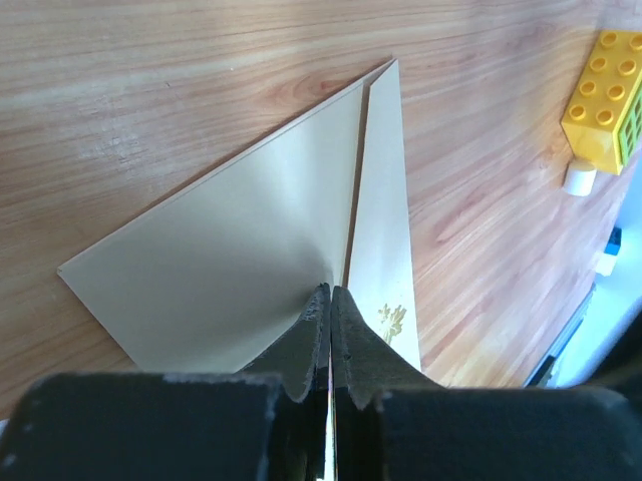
How far would I have to move to get from pixel (460, 284) to pixel (464, 178) in a straight line? (in centimetres)
=> A string stretched from pixel (460, 284) to pixel (464, 178) would measure 7.6 centimeters.
How far away from the viewer does pixel (447, 425) sit? (in centimetres)
=> Pixel (447, 425) has a depth from the camera of 3.1 centimeters.
Which one is closer to the lens, pixel (556, 122) or pixel (427, 47), in this image?
=> When pixel (556, 122) and pixel (427, 47) are compared by distance to the camera, the closer is pixel (427, 47).
I want the depth gap: how far behind pixel (464, 178) is pixel (460, 284)? (in centimetres)
=> The extra depth of pixel (460, 284) over pixel (464, 178) is 4.9 centimeters.
camera to pixel (69, 183) distance pls
(in centimetres)
=> The scene depth at pixel (69, 183) is 8.3 centimeters.
Range to pixel (320, 55)? (in centimetres)
=> The depth of pixel (320, 55) is 11.5 centimeters.
